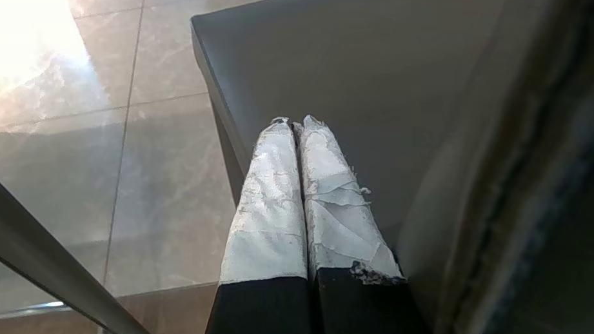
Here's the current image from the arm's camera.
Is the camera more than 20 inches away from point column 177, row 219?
Yep.
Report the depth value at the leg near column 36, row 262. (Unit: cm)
The leg near column 36, row 262 sits about 46 centimetres away.
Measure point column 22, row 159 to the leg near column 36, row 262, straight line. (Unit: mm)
Somewhere around 846 millimetres.
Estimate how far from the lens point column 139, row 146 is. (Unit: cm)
115 centimetres.
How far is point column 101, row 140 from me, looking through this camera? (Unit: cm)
That's 117 centimetres.
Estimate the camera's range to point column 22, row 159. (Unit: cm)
About 114 centimetres from the camera.
